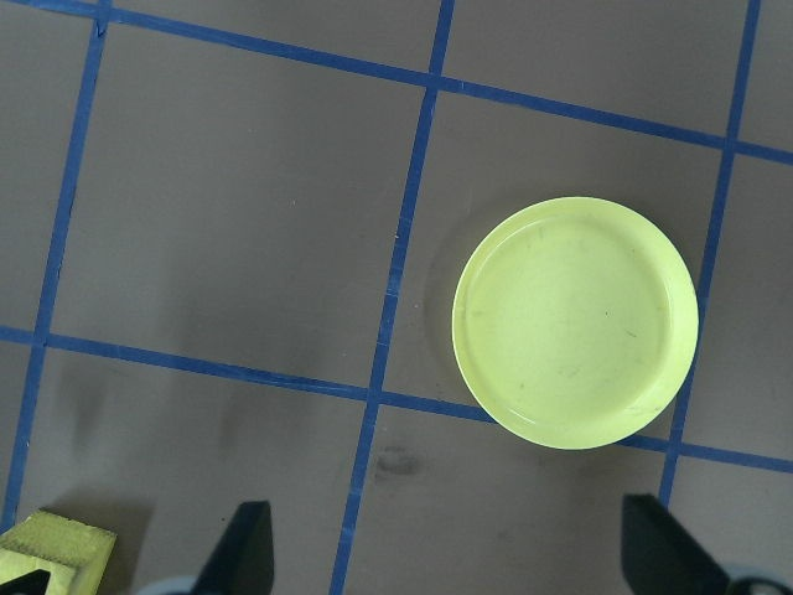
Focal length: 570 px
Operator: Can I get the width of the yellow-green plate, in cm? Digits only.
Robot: 18.3
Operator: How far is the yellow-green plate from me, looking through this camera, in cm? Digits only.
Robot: 43.1
